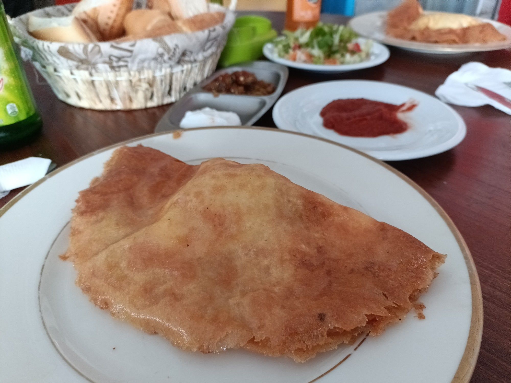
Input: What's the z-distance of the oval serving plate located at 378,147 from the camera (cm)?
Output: 41.3 centimetres
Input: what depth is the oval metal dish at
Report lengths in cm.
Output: 49.9 centimetres
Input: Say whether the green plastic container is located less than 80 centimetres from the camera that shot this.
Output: yes
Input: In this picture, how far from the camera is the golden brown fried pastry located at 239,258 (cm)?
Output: 27.5 centimetres
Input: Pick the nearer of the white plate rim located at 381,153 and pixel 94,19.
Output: the white plate rim located at 381,153
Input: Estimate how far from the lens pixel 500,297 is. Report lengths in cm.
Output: 27.9 centimetres
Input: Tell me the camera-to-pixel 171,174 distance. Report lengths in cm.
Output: 33.6 centimetres
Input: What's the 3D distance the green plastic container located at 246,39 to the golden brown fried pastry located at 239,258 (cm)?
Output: 41.8 centimetres
